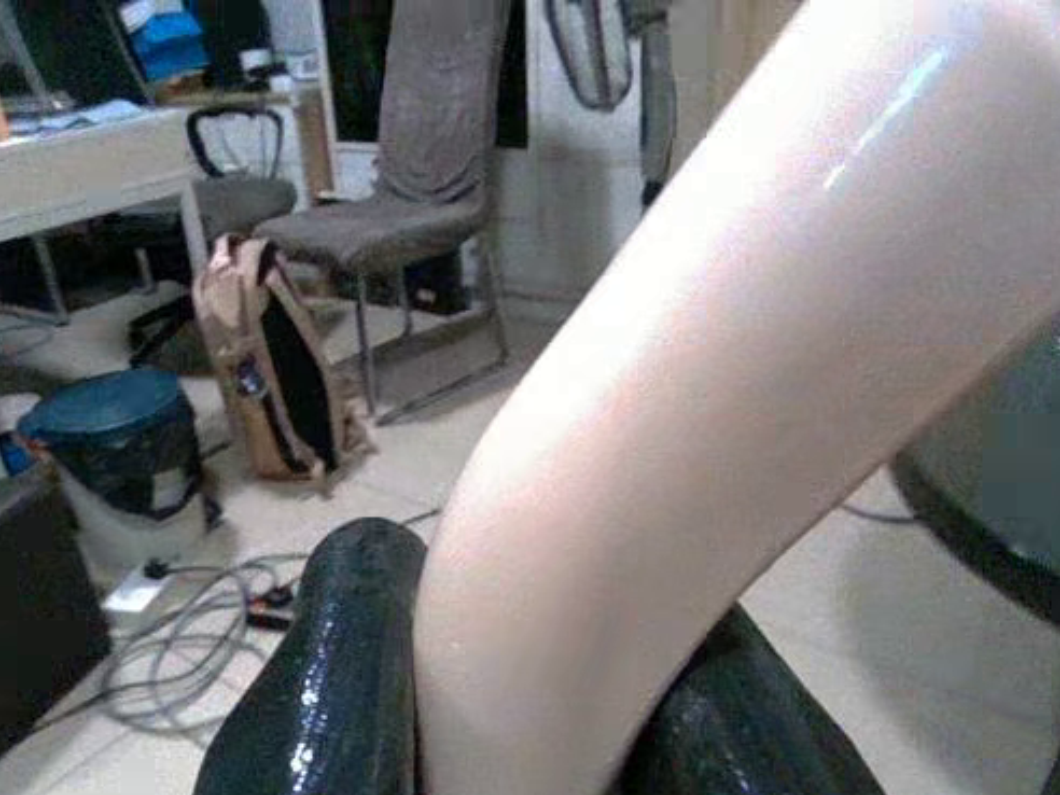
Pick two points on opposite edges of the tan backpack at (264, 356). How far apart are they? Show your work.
Actual size ≈ 43.6 cm
Edge pixels: (215, 250), (322, 481)
Size in pixels = √((322 - 215)² + (481 - 250)²) = 255 px
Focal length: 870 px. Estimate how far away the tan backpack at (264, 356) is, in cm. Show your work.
Depth = focal length × actual size / size in pixels = 870 × 43.6 / 255 = 148.8 cm
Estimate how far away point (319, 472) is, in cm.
157.8
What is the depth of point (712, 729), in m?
0.060
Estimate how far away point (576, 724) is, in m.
0.066
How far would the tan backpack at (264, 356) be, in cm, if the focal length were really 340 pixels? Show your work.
Depth = focal length × actual size / size in pixels = 340 × 43.6 / 255 = 58.1 cm
